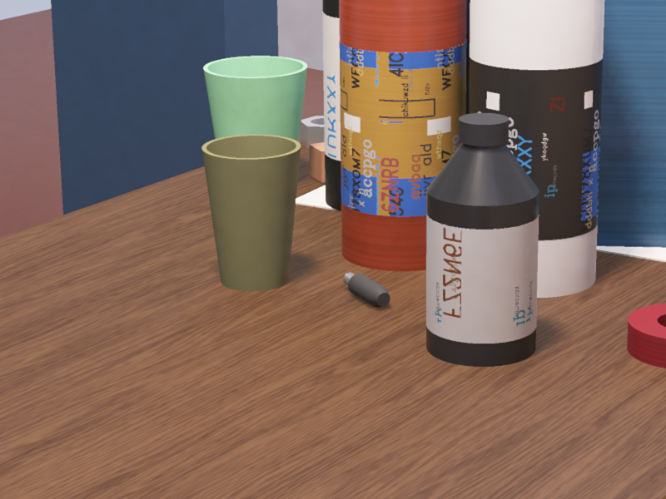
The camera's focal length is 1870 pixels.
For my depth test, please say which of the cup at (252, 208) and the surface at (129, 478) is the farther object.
the cup at (252, 208)
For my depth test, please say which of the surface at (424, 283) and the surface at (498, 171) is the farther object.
the surface at (424, 283)
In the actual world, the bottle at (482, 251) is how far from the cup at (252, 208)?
0.20 m
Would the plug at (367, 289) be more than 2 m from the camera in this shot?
nope
